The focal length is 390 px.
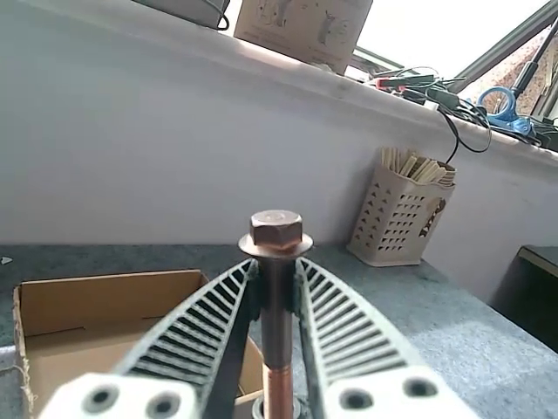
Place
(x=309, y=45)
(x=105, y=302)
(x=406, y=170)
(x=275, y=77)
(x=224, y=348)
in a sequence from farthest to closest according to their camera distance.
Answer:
1. (x=406, y=170)
2. (x=309, y=45)
3. (x=275, y=77)
4. (x=105, y=302)
5. (x=224, y=348)

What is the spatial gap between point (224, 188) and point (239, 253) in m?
0.095

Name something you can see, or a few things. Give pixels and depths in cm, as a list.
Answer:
- perforated beige holder (397,218): 62.2 cm
- bolt (276,288): 12.5 cm

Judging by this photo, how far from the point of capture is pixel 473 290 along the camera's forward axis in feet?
3.308

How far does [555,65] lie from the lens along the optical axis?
1.095m

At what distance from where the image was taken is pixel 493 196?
0.845m

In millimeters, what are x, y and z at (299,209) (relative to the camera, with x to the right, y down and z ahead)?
(31, 1, 609)

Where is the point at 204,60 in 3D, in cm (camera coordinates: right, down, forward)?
(-8.0, -15.9, 42.3)

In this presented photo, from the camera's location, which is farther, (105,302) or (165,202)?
(165,202)

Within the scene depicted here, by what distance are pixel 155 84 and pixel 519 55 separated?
109.8cm

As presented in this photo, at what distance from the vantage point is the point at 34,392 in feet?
0.888

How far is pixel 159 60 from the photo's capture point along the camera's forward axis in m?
0.402

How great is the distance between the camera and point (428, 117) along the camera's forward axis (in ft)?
2.046

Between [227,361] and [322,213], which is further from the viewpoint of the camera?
[322,213]

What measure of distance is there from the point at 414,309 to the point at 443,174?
0.217 m

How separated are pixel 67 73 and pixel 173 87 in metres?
0.100

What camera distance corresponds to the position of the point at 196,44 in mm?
390

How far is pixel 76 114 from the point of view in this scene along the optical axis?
0.389 meters
